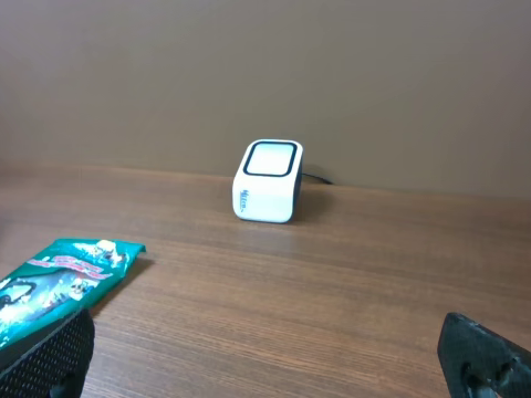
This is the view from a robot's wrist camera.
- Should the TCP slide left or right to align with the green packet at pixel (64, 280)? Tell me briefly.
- The answer is left.
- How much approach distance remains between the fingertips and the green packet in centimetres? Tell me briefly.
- I'd say 24.7 centimeters.
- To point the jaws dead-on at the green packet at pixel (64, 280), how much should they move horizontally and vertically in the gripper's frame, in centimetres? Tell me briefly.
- The gripper should go 22.5 centimeters left and 17.6 centimeters down.
